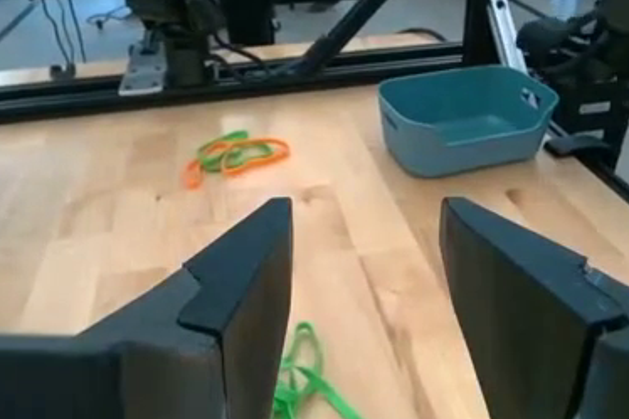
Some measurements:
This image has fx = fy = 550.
Measured across, the teal basket at [466, 115] comes to 15.9 centimetres.
Relative to the camera, the teal basket at [466, 115] sits at a depth of 57.1 centimetres.
